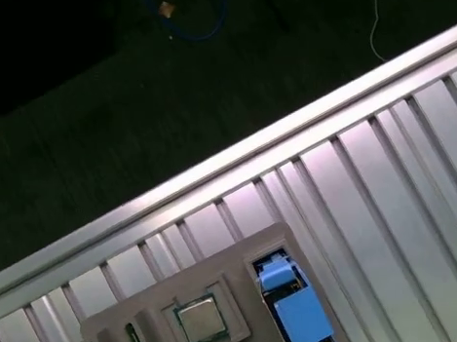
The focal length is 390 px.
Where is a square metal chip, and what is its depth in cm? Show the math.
Location: (200, 317)
Opposite edges: (193, 301), (210, 341)
Size in the image = √((210 - 193)² + (341 - 301)²) = 43 px
Real size ≈ 3.7 cm
Distance = focal length × real size / size in the image = 390 × 3.7 / 43 = 33.6 cm
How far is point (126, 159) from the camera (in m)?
1.166
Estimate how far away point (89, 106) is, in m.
1.174
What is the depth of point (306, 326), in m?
0.188
